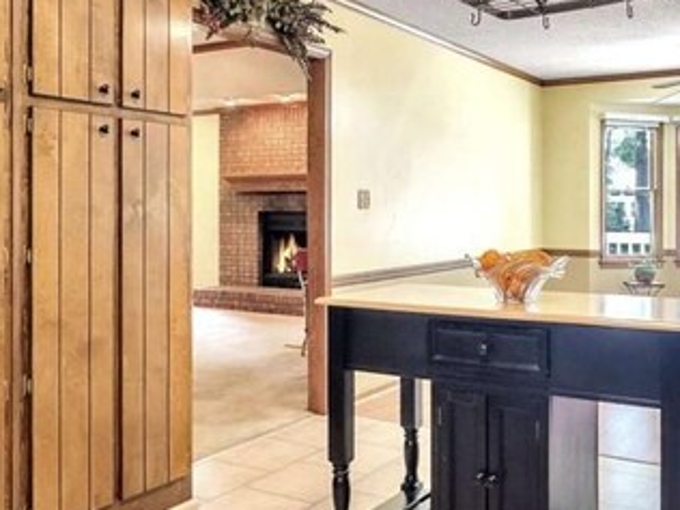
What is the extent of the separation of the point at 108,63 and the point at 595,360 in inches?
79.5

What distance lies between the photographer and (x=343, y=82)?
15.6ft

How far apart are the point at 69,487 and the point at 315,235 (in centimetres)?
218

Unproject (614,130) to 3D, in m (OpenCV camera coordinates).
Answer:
(2.81, -1.28, 7.71)

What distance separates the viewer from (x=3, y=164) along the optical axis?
2.63m

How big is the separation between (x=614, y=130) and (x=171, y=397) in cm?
595

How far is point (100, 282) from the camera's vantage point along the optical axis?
9.68ft

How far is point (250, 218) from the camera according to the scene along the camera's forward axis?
974cm

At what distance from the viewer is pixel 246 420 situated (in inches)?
181

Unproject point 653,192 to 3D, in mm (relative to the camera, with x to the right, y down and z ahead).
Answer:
(3196, -639, 7684)

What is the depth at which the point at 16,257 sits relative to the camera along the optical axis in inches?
106

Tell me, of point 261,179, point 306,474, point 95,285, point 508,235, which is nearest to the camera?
point 95,285

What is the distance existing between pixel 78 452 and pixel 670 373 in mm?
2034

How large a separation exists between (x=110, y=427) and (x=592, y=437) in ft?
5.74

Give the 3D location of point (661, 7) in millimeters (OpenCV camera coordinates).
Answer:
(2064, -1588, 4767)

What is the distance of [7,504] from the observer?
2696 millimetres

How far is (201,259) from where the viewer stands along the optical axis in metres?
10.2

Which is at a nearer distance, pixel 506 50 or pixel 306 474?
pixel 306 474

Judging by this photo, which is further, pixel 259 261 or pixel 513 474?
pixel 259 261

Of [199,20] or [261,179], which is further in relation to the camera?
[261,179]

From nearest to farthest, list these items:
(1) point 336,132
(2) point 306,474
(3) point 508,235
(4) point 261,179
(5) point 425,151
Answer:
1. (2) point 306,474
2. (1) point 336,132
3. (5) point 425,151
4. (3) point 508,235
5. (4) point 261,179

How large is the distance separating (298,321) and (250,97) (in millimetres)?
2577

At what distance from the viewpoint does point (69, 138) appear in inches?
111
